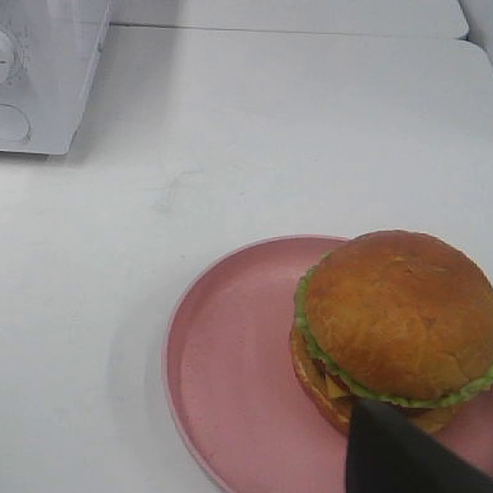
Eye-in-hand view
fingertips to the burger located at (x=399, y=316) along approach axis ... 18 cm
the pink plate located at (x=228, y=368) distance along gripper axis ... 25 cm
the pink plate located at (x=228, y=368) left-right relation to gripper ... Right
